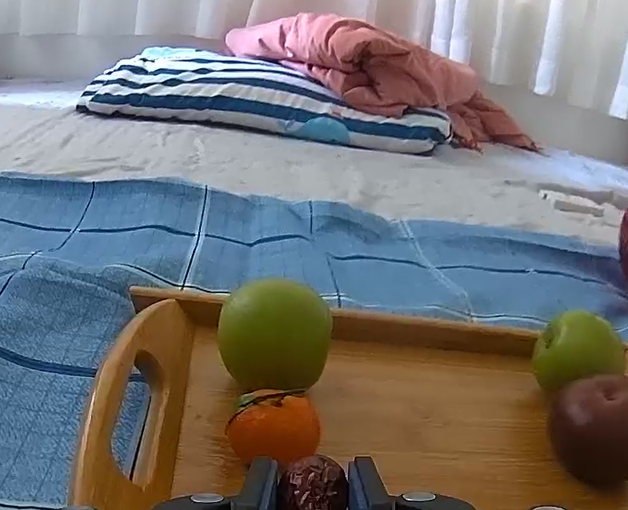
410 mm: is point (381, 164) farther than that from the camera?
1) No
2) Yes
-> 2) Yes
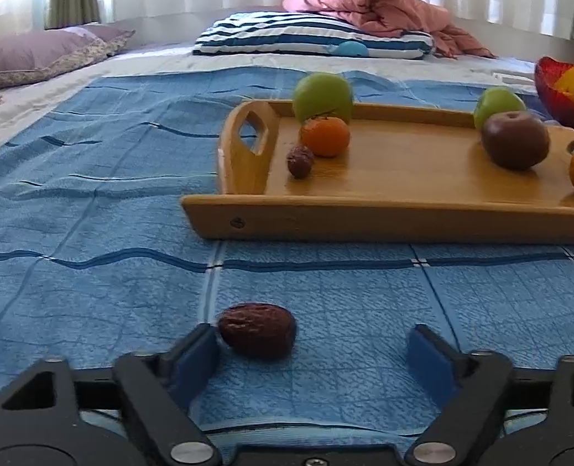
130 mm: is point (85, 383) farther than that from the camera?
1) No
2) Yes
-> 1) No
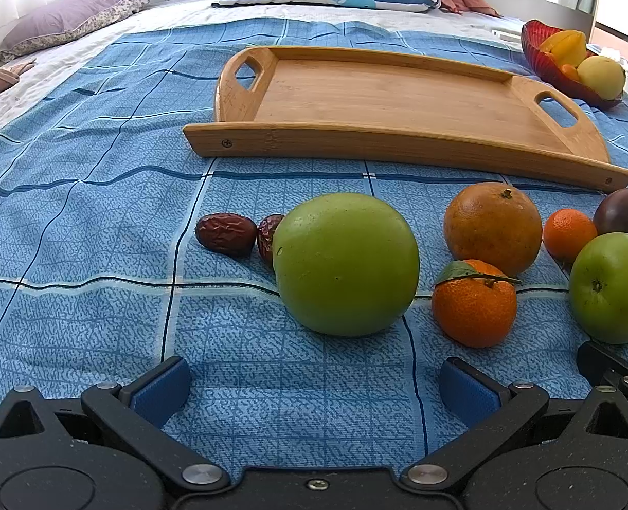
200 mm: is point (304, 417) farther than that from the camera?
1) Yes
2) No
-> 2) No
